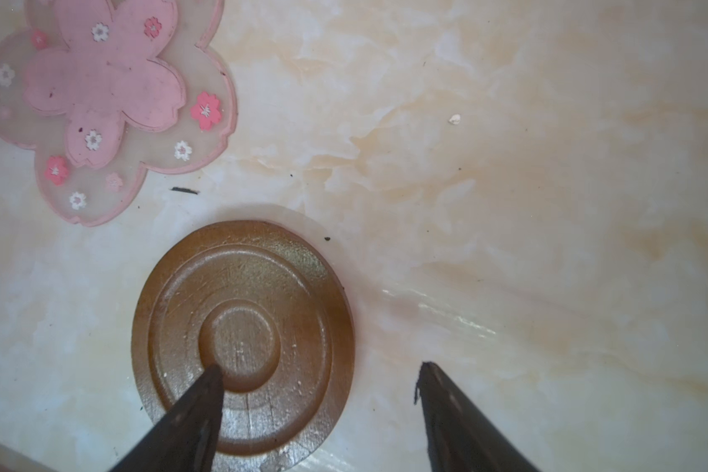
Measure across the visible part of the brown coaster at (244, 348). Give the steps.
Physical size ≈ 11.4 cm
Edge pixels: (154, 268), (336, 421)
Size in the image = √((336 − 154)² + (421 − 268)²) = 238 px
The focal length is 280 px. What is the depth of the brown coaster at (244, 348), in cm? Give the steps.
Depth = focal length × physical size / size in the image = 280 × 11.4 / 238 = 13.4 cm
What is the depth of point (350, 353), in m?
0.132
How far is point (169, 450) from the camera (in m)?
0.066
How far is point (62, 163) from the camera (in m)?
0.159
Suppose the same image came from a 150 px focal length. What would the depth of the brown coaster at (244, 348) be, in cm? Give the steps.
Depth = focal length × physical size / size in the image = 150 × 11.4 / 238 = 7.2 cm
